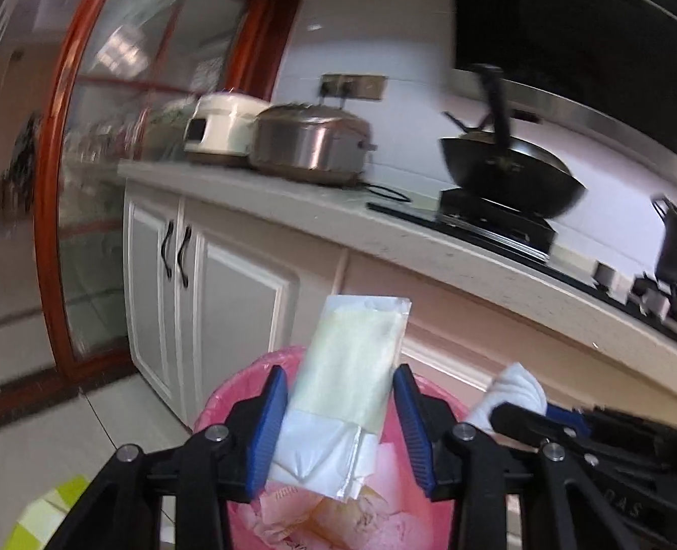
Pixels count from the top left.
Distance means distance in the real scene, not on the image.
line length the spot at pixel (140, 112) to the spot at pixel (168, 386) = 90.8 cm
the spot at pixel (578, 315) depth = 22.6 cm
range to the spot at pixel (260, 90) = 106.6 cm
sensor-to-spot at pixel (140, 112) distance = 80.6 cm
